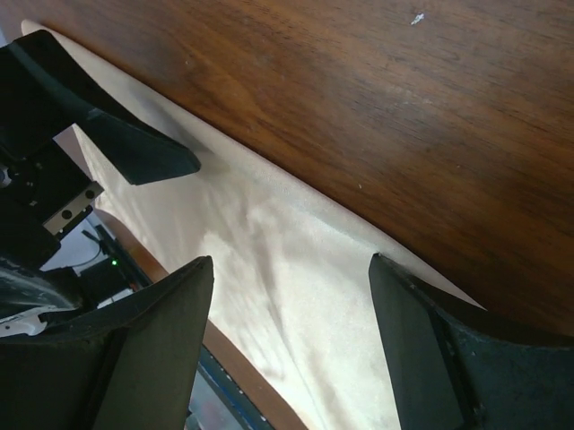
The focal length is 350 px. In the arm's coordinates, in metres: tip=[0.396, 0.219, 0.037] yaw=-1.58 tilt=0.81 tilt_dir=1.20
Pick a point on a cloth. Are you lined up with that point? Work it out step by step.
Cloth: at (291, 253)
Going straight down, the gripper lands at: (332, 234)
Gap right in the picture ≈ -0.029 m
Gap up in the picture ≈ -0.029 m
Picture right, in the arm's axes = (cos(yaw), sin(yaw)) = (cos(-1.58), sin(-1.58)) = (-0.009, -1.000)
Picture up, in the arm's axes = (-sin(yaw), cos(yaw)) = (1.000, -0.009)
Move = gap right × picture right + gap up × picture up = -0.029 × (-0.009, -1.000) + (-0.029) × (1.000, -0.009) = (-0.029, 0.029) m
Target = tip + move = (0.396, 0.219) + (-0.029, 0.029) = (0.367, 0.248) m
Distance to move = √((-0.029)² + 0.029²) = 0.041 m
Lined up (within 0.02 m)? 0.041 ≥ 0.02, so no
